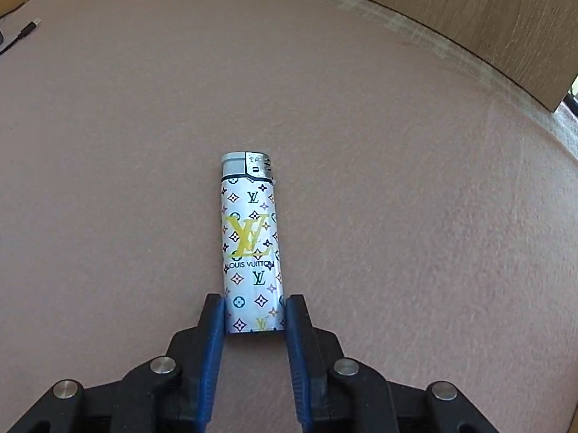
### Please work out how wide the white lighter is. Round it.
roughly 2 centimeters

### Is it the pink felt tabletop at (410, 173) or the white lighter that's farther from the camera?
the pink felt tabletop

